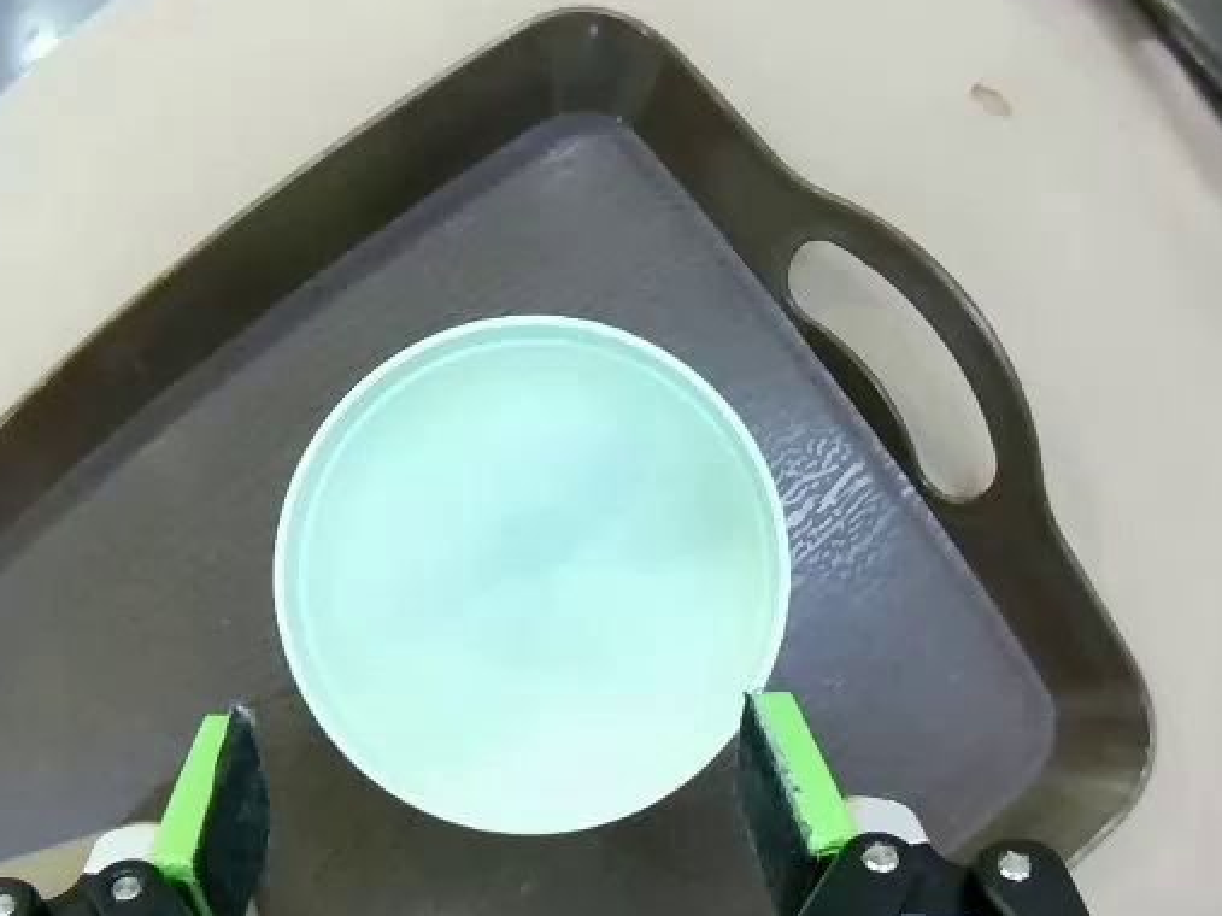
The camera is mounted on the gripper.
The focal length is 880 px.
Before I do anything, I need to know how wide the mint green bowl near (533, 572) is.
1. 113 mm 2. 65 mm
1
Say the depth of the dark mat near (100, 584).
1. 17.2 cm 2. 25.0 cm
2
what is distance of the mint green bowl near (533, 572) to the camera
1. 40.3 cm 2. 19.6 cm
2
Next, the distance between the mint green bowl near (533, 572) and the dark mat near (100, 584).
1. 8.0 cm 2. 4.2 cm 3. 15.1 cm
3
